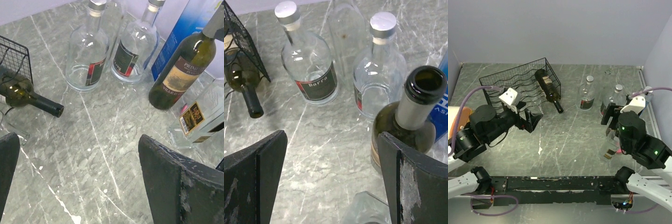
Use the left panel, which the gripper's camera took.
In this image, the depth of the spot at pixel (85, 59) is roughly 0.458 m.
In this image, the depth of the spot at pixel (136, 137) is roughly 0.524 m.
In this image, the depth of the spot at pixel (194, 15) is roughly 0.487 m.
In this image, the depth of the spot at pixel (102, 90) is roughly 0.577 m.
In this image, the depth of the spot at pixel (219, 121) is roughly 0.420 m.
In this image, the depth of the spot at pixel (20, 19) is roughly 0.652 m.
